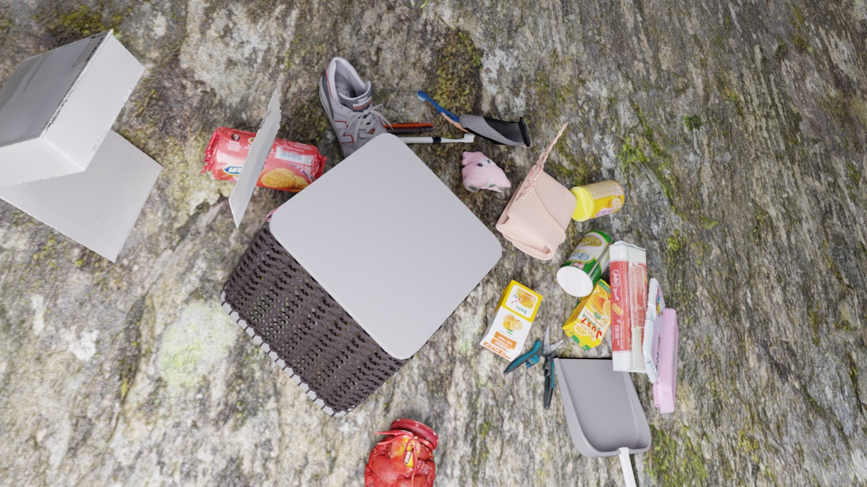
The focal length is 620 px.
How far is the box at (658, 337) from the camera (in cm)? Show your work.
Opposite edges: (658, 282), (654, 403)
Physical span ≈ 21.0 cm
Span in the image = √((658 - 654)² + (403 - 282)²) = 121 px
Distance = focal length · physical span / span in the image = 620 · 21.0 / 121 = 107.6 cm
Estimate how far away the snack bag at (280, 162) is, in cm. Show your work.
Opposite edges: (205, 150), (323, 172)
Physical span ≈ 17.9 cm
Span in the image = √((323 - 205)² + (172 - 150)²) = 120 px
Distance = focal length · physical span / span in the image = 620 · 17.9 / 120 = 92.5 cm
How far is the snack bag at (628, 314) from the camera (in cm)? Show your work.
Opposite edges: (628, 243), (628, 372)
Physical span ≈ 22.6 cm
Span in the image = 372 - 243 = 129 px
Distance = focal length · physical span / span in the image = 620 · 22.6 / 129 = 108.6 cm
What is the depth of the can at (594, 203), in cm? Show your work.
Opposite edges: (574, 208), (624, 197)
Physical span ≈ 9.9 cm
Span in the image = √((624 - 574)² + (208 - 197)²) = 51 px
Distance = focal length · physical span / span in the image = 620 · 9.9 / 51 = 120.4 cm
